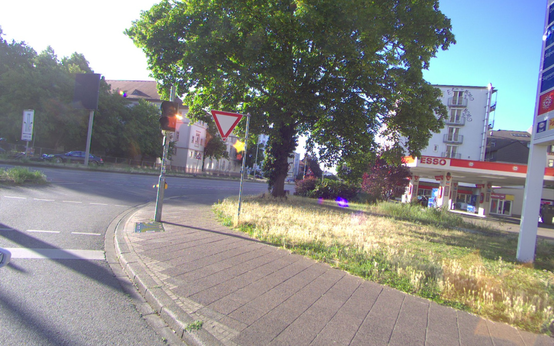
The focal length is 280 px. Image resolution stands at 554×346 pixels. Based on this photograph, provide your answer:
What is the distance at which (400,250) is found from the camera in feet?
20.2

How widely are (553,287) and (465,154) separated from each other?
46.8m

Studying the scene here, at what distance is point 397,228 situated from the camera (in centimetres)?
961

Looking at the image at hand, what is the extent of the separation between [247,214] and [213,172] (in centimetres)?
6855

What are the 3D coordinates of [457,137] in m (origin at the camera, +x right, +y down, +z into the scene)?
(28.47, -6.68, 45.21)

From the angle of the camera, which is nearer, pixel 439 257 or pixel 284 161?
pixel 439 257

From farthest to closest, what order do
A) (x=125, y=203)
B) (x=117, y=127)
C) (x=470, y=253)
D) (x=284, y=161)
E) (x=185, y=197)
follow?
(x=117, y=127)
(x=284, y=161)
(x=185, y=197)
(x=125, y=203)
(x=470, y=253)

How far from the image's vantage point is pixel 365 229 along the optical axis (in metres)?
8.47

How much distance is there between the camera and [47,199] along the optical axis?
9061 mm

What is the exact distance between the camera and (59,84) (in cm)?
3533

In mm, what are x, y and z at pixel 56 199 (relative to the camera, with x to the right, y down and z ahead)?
(-7258, 576, 9307)

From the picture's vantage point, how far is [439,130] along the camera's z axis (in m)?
12.3

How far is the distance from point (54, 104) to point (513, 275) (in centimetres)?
4263

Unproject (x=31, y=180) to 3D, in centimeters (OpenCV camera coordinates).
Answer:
(-1039, -2, 1200)

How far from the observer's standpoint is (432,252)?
19.1 feet

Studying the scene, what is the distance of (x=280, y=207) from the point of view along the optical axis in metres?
11.5

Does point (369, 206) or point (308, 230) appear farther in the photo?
point (369, 206)

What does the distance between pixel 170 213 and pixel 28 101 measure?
120 ft

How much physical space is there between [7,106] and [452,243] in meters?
42.4

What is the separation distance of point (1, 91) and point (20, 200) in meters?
42.3

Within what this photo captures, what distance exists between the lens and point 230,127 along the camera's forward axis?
23.8 ft

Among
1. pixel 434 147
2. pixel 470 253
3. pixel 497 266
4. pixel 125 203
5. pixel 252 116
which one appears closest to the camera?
pixel 497 266

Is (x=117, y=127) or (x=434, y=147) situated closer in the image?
(x=117, y=127)
